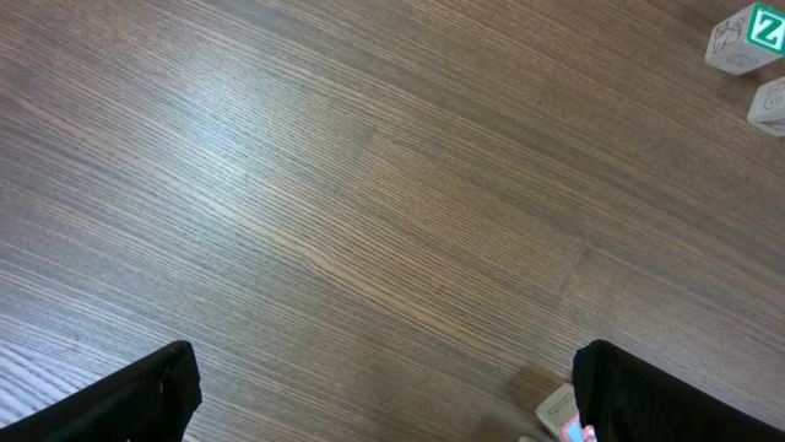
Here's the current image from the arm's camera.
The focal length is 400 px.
<question>Depth to the red drawing at (729, 31), please.</question>
<answer>277 millimetres</answer>
<question>How far off is the cube at (758, 117) from whoever took this picture?</question>
<answer>285 millimetres</answer>
<question>which way to nudge the arm for the red drawing at (729, 31), left or right</question>
<answer>right</answer>
